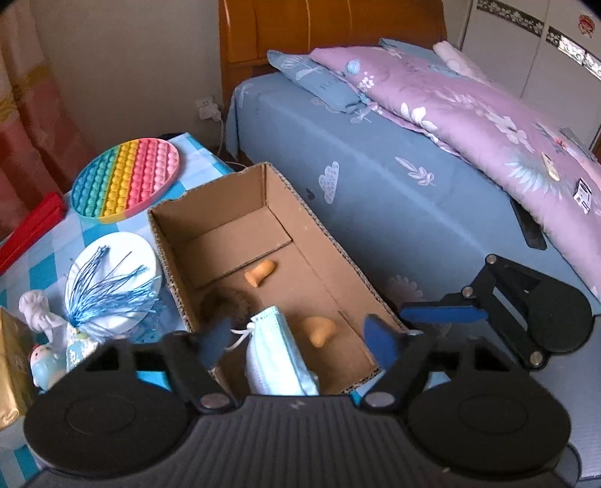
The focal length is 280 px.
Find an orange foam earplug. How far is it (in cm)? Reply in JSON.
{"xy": [259, 272], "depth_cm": 28.2}
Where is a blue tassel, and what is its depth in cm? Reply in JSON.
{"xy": [113, 282], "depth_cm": 19.4}
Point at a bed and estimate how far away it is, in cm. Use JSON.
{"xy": [413, 195], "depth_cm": 57.5}
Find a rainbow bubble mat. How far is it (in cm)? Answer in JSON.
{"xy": [128, 176], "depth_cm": 37.0}
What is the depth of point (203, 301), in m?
0.254
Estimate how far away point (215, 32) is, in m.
0.843
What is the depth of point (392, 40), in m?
1.131
